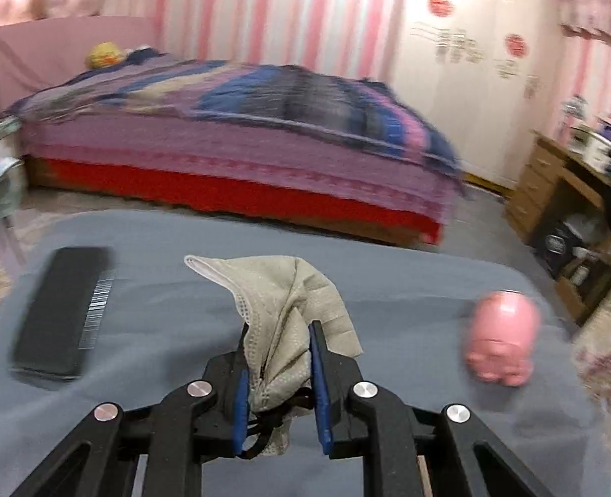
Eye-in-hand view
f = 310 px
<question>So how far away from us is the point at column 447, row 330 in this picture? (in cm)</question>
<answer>Around 30.2 centimeters.</answer>
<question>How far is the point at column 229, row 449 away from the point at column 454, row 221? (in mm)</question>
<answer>~1923 millimeters</answer>
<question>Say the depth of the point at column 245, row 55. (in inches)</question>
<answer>Somewhere near 97.6 inches.</answer>
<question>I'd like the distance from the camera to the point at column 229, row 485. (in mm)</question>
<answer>About 154 millimeters from the camera.</answer>
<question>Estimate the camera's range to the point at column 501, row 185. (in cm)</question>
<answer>Estimated at 241.4 centimeters.</answer>
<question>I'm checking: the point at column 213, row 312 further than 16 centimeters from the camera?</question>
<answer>Yes.</answer>
